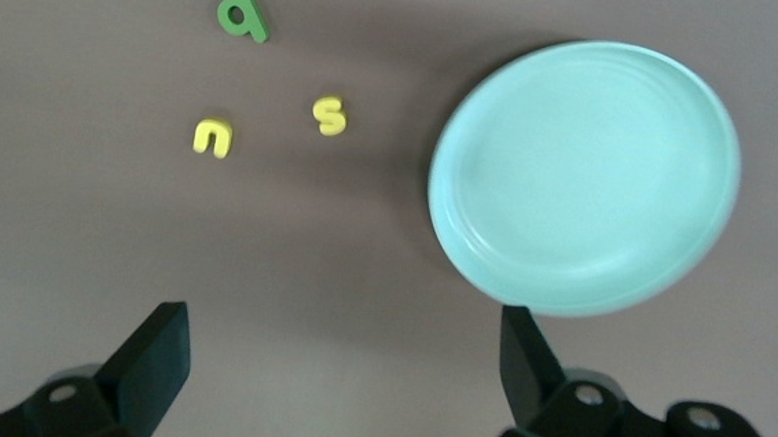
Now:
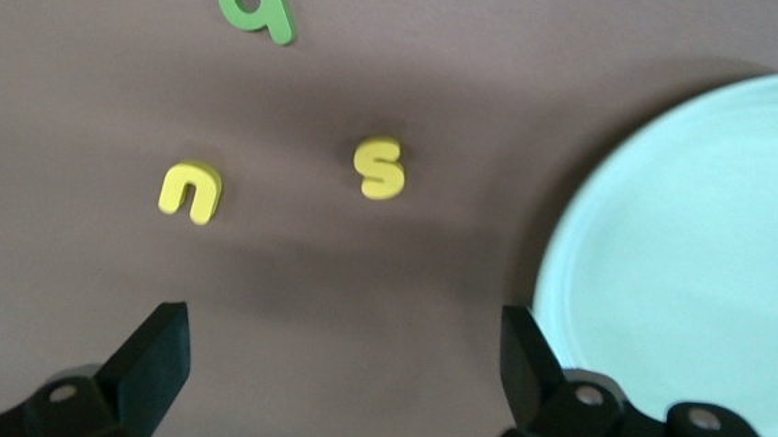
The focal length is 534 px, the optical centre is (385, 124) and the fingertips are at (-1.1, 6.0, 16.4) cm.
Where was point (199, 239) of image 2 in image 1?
[220, 169]
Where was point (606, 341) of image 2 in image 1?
[485, 214]
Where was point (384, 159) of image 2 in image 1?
[332, 110]
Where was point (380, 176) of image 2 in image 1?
[330, 120]
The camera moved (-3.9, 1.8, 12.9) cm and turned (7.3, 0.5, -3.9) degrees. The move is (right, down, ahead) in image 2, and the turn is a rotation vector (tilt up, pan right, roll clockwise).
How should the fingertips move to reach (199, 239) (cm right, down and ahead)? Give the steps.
Same point in image 1: (220, 169)
Lens distortion: small, but the point shifts too little to triangulate reliably
Depth by eye ≈ 24.1 cm
Right of the camera = (x - centre x) · depth / focal length = (199 - 385) · 24.1 / 534 = -8.4 cm
Down from the camera = (y - centre y) · depth / focal length = (239 - 124) · 24.1 / 534 = 5.2 cm
From the fingertips = (right, down, depth) - fingertips = (-8.4, 5.2, 24.1) - (-1.1, 6.0, 16.4) = (-7.3, -0.8, 7.7) cm
Would closing now pinch that exact spot? no
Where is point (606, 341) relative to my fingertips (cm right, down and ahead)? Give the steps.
Same point in image 1: (485, 214)
Lens distortion: small
Corrected for the turn = (485, 214) rotated by (-7.3, -0.5, 3.9) degrees = (474, 292)
Disparity in x = 474 - 606 = -132 px
Pixels from centre = 474 - 385 = 89 px
Depth = (focal length · move right - pixels from centre · move ahead) / disparity = (534 · (-3.9) - 89 · 12.9) / (-132) = (-2082.6 - 1148.1) / (-132) = -3230.7 / (-132) = 24.5 cm
Right of the camera ≈ 10.3 cm
Down from the camera ≈ 10.1 cm
From the fingertips = (right, down, depth) - fingertips = (10.3, 10.1, 24.5) - (-1.1, 6.0, 16.4) = (11.4, 4.1, 8.1) cm
Would closing now pinch that exact spot? no
